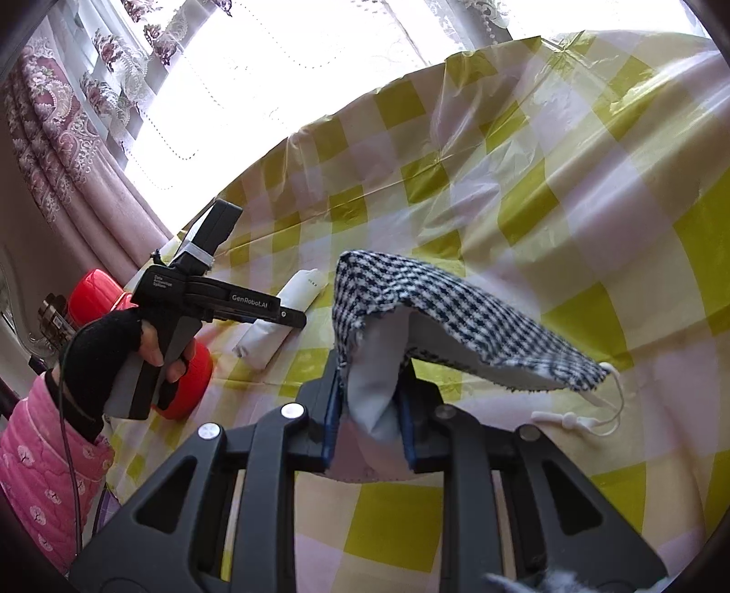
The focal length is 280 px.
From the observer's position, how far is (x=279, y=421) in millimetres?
72

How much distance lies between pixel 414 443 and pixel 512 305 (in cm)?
15.0

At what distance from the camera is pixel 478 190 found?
24.2cm

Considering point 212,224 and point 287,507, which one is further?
point 212,224

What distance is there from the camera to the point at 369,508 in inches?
5.16

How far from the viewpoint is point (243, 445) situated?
0.214 feet

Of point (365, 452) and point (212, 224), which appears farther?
point (212, 224)

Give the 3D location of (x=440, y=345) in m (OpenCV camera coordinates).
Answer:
(0.026, 0.022, 0.098)

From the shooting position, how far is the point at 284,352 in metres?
0.288

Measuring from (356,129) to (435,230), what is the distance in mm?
183

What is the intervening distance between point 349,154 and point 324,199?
2.82 inches

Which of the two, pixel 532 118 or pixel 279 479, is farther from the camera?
pixel 532 118

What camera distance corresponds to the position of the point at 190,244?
0.201 m

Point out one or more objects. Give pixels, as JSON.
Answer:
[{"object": "black-and-white checked cloth mask", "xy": [456, 310]}, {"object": "bright window", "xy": [274, 69]}]

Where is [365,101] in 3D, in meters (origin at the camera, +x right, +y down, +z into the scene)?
(-0.005, -0.244, 0.318)

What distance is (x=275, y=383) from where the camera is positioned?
25.8 centimetres

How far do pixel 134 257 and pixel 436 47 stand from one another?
0.704 metres

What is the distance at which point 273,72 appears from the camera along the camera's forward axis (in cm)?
34.5
